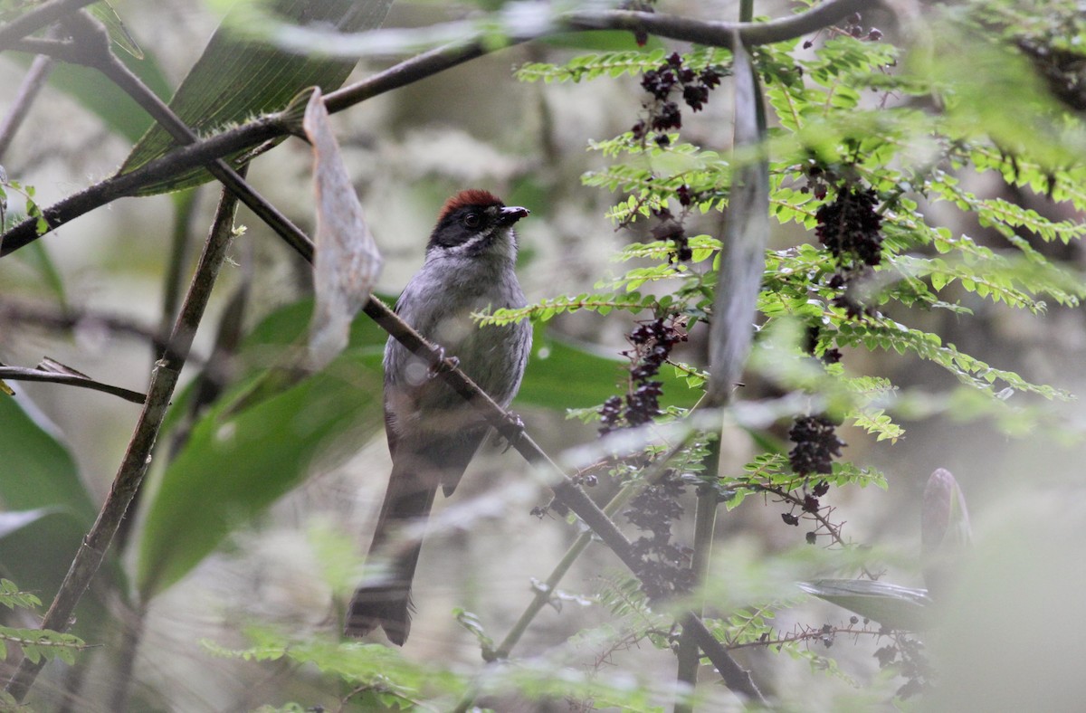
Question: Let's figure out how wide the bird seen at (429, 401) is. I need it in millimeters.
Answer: 53 mm.

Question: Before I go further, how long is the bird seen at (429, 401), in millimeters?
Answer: 195 mm.

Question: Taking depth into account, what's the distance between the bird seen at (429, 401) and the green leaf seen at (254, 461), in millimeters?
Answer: 80 mm.

